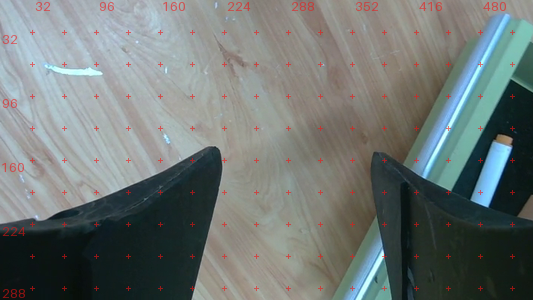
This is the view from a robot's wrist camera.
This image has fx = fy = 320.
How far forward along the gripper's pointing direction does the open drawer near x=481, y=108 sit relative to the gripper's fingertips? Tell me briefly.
Still 0.034 metres.
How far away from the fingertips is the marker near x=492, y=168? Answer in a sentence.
The marker near x=492, y=168 is 0.167 metres away.
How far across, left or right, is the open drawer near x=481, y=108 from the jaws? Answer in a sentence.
That's 0.100 metres right.
